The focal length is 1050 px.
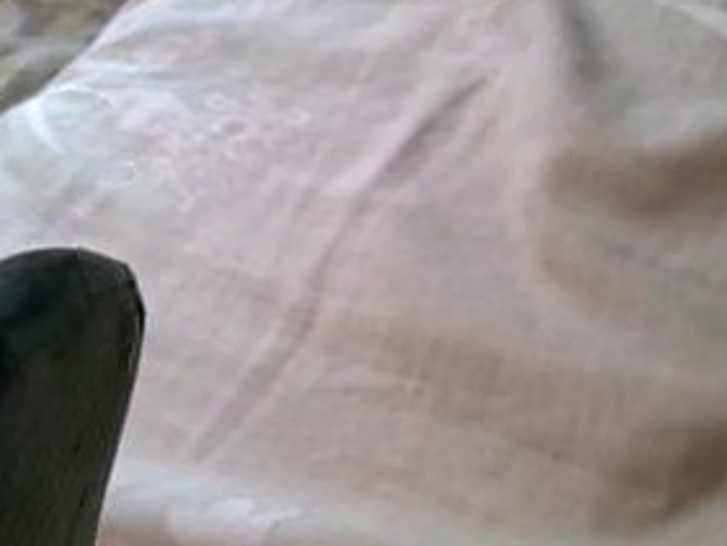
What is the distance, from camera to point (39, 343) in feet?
0.26

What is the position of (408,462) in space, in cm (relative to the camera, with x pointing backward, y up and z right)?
(-23.4, -4.3, 1.0)

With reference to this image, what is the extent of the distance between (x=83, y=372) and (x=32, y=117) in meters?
0.30

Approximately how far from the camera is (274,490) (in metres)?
0.24

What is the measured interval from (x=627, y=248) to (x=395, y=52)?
122 millimetres

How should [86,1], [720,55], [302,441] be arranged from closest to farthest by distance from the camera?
[302,441] < [720,55] < [86,1]

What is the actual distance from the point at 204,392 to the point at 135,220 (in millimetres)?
76

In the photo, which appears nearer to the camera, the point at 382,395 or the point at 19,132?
the point at 382,395

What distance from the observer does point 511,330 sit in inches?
9.93

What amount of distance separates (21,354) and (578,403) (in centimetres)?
17.4

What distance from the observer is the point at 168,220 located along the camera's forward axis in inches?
12.34

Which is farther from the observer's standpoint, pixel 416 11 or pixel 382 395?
pixel 416 11

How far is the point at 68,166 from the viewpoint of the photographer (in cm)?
34.5

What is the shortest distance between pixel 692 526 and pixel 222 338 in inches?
5.11

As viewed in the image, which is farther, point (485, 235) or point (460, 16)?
point (460, 16)

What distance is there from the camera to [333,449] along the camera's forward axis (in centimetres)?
24.1

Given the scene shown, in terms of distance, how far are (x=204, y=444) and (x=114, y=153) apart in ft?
0.42

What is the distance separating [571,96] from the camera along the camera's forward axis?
30.8cm

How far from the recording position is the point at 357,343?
10.34 inches

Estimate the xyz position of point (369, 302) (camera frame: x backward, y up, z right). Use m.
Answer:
(-0.271, -0.008, 0.001)

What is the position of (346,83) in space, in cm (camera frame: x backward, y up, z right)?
(-34.1, 6.2, -0.6)

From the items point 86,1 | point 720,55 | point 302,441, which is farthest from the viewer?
point 86,1

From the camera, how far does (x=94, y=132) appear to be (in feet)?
1.16
